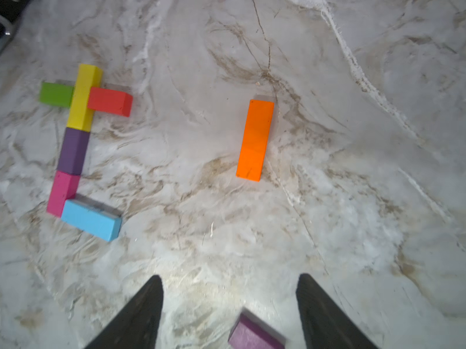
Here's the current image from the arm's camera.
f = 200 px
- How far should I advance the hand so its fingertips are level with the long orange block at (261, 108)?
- 175 mm
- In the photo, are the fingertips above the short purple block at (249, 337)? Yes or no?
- yes
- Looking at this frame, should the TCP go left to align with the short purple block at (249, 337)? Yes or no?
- no
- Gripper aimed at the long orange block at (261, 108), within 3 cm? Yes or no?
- no
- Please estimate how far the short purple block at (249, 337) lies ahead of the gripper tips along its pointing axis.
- 58 mm
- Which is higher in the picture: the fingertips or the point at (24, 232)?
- the point at (24, 232)
